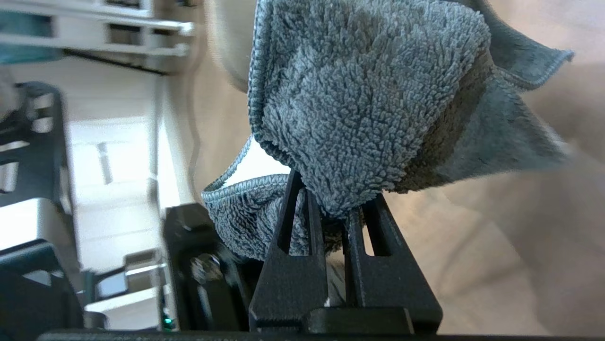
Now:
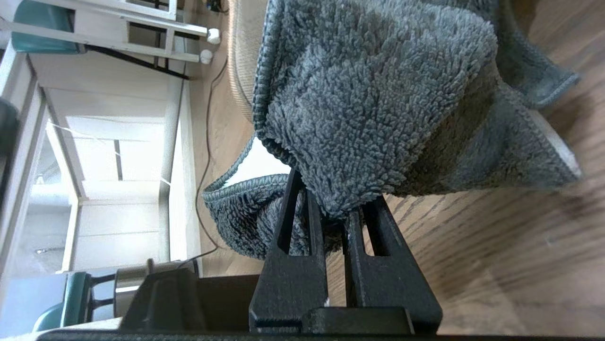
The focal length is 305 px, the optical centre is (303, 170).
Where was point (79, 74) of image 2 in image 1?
[57, 81]
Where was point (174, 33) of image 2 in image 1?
[150, 30]
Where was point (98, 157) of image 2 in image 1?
[85, 162]
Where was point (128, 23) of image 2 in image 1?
[108, 25]
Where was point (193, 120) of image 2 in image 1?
[176, 112]
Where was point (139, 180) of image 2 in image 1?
[127, 181]
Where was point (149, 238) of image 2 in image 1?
[143, 238]
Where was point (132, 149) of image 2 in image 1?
[118, 151]
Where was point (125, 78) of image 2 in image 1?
[103, 81]
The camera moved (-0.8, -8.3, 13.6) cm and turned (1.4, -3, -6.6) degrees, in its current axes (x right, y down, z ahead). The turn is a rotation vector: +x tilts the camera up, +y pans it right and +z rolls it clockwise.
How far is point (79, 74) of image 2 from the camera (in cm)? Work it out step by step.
In image 1: (57, 81)
Lens distortion: small
Without the rotation = (57, 81) rotated by (-1.4, 3, 6.6) degrees = (95, 67)
Parallax in x = 95 - 79 = 16 px
Pixels from centre = 95 - 303 = -208 px
Depth = (focal length × move right - pixels from centre × move ahead) / parallax = (305 × (-0.8) - (-208) × 13.6) / 16 = (-244 - (-2828.8)) / 16 = 2584.8 / 16 = 161.6 cm
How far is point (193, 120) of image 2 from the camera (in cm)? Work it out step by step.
In image 1: (176, 112)
Lens distortion: small
Without the rotation = (176, 112) rotated by (-1.4, 3, 6.6) degrees = (202, 108)
Parallax in y = 108 - 120 = -12 px
Pixels from centre = 108 - 170 = -62 px
Depth = (focal length × move down - pixels from centre × move ahead) / parallax = (305 × (-8.3) - (-62) × 13.6) / (-12) = (-2531.5 - (-843.2)) / (-12) = -1688.3 / (-12) = 140.7 cm
